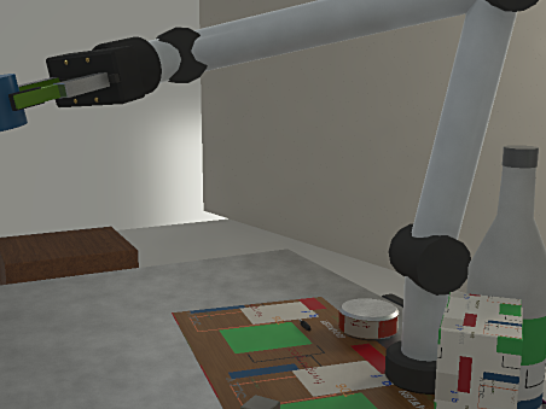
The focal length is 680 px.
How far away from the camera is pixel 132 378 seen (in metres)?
0.823

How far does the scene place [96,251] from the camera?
2.813 metres

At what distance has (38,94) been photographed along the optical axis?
2.105 feet

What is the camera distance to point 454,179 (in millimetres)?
761

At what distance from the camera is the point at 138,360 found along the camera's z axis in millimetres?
875

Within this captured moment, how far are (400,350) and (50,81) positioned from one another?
51.6 centimetres

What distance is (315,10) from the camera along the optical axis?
789mm

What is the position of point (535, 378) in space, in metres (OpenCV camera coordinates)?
(0.243, 0.161, 0.634)

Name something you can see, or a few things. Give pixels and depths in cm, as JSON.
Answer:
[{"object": "box", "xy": [475, 403], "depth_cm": 53.5}]

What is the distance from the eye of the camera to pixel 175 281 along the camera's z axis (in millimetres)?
1201

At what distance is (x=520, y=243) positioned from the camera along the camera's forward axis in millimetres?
617

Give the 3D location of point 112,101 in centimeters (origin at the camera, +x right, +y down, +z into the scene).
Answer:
(-17.2, -11.0, 71.9)
